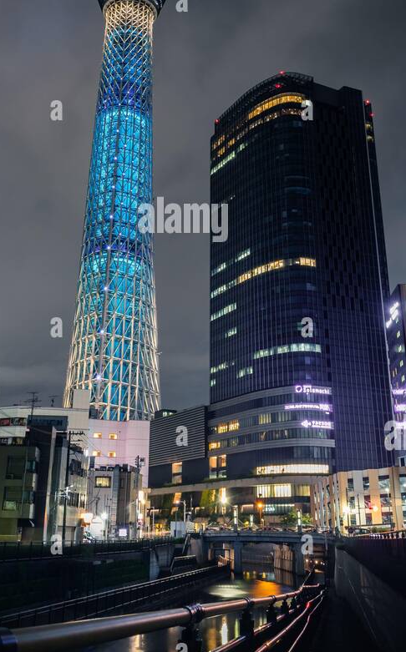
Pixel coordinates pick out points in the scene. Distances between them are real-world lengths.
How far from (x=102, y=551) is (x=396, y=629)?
52.5 meters

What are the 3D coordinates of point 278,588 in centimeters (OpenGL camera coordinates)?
(887, -3100, -7490)

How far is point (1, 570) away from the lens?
4496 centimetres

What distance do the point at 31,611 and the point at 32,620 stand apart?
3615 mm

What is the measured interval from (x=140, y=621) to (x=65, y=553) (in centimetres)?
5841

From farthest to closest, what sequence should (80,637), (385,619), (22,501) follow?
(22,501) → (385,619) → (80,637)

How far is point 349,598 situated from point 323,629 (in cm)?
2069

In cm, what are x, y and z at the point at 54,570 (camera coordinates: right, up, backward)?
(-1286, -2079, -5307)

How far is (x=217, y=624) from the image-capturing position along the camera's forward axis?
5600 centimetres

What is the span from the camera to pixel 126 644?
4797 centimetres

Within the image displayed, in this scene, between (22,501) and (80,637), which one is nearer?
(80,637)

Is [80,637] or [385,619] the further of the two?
[385,619]

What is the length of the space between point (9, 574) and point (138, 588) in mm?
14353

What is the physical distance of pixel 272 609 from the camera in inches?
484

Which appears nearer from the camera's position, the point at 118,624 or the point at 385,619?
the point at 118,624

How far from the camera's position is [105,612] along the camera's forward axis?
45283 mm

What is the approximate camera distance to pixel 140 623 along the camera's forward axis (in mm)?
4932

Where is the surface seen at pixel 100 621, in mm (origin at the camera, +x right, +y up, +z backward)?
(-713, -2009, -4295)

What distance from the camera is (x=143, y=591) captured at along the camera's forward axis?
5880 cm

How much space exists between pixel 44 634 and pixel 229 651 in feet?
17.0

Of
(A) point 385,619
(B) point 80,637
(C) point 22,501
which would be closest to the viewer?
(B) point 80,637

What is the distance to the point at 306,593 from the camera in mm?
24884

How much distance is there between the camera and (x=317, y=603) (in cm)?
2677
